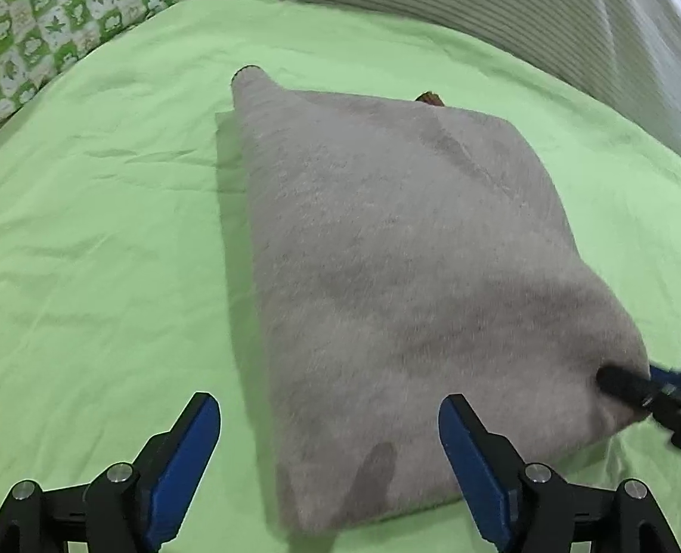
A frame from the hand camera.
Along the optical axis, what's the offset from the spot at pixel column 323, row 501 to the spot at pixel column 150, row 168?
=> 0.113 meters
From the camera, how far is the green bed sheet near column 37, row 270?
=> 0.191 meters
How far is the green bed sheet near column 37, row 270 away from the spot at pixel column 323, row 501?
=> 0.233 meters
Find the distance between the folded grey knit garment near column 413, row 283 and the camera.
=> 0.172 meters
Need the farther of the spot at pixel column 219, row 210 and the spot at pixel column 179, row 404 from the camera.
=> The spot at pixel column 219, row 210
Give the 3D distance separating the spot at pixel column 179, row 404 and the folded grey knit garment near column 413, row 283.
=> 0.135 meters
The spot at pixel column 219, row 210 and the spot at pixel column 404, row 253: distance?
=> 0.130 meters
Distance of the spot at pixel column 18, row 305 relative to the spot at pixel column 150, row 168?
=> 0.142 meters
